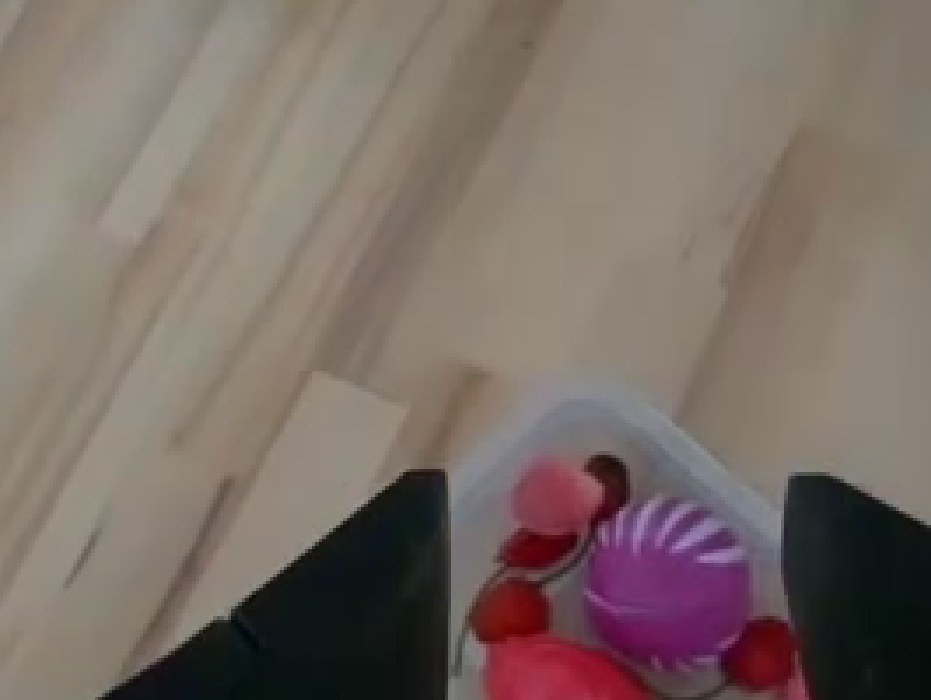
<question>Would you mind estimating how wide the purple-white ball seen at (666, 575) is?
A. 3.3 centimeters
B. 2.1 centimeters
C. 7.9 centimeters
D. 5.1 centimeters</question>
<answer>D</answer>
